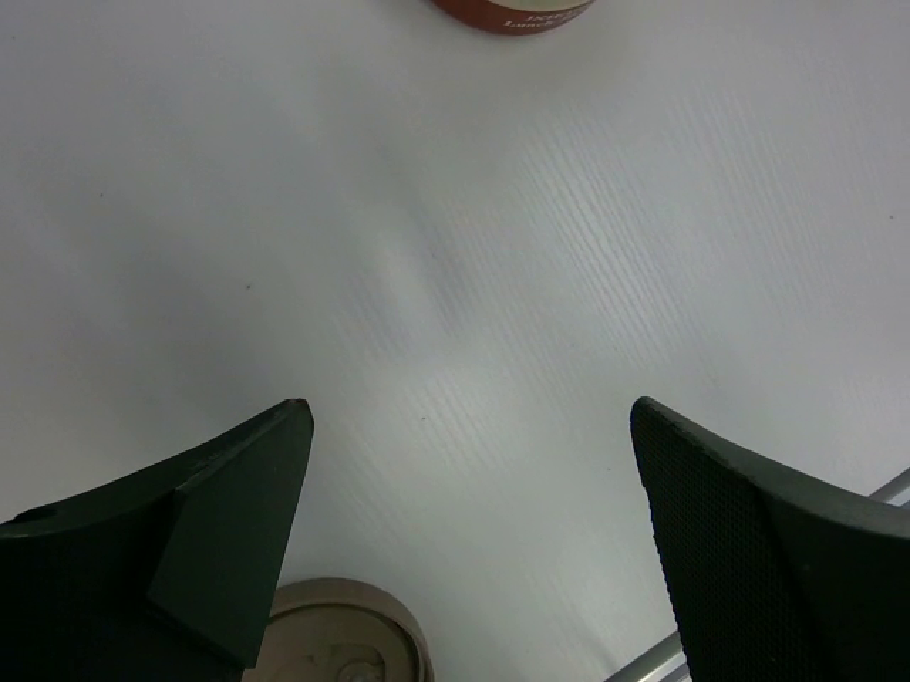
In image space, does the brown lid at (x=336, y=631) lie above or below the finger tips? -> Below.
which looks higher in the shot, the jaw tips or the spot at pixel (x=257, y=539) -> The jaw tips.
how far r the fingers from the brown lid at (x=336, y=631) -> 19.4 centimeters.
